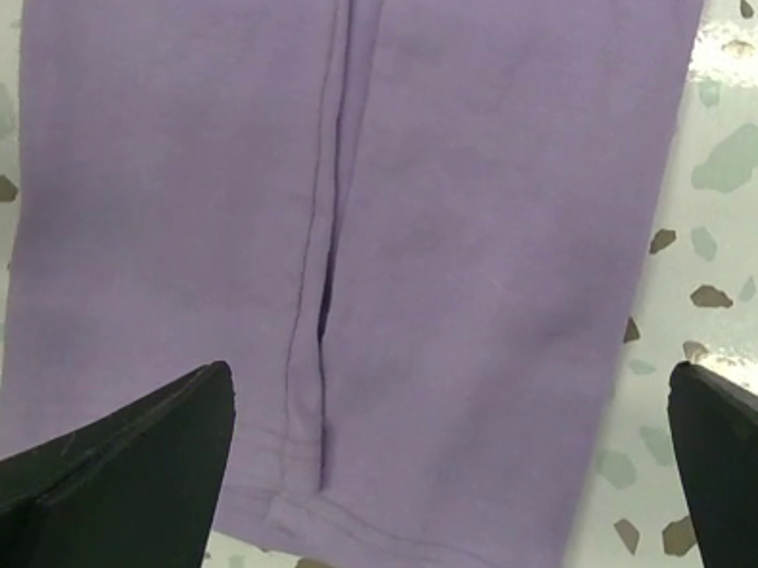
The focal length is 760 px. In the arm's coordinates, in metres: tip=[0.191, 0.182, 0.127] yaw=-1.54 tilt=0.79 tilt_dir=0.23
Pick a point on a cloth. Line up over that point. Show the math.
Cloth: pixel (354, 70)
Going straight down, the gripper lands at: (521, 309)
Error right in the image: about -0.057 m
Error up in the image: about 0.083 m
Image right, in the arm's axes = (cos(yaw), sin(yaw)) = (cos(-1.54), sin(-1.54)) = (0.031, -1.000)
Image up, in the arm's axes = (-sin(yaw), cos(yaw)) = (1.000, 0.031)
Move = error right * image right + error up * image up = -0.057 * (0.031, -1.000) + 0.083 * (1.000, 0.031) = (0.081, 0.060) m
New position = tip + move = (0.191, 0.182) + (0.081, 0.060) = (0.272, 0.242) m
Distance to move = sqrt(0.081^2 + 0.060^2) = 0.101 m
Lined up before moving (within 0.02 m)? 0.101 >= 0.02, so no
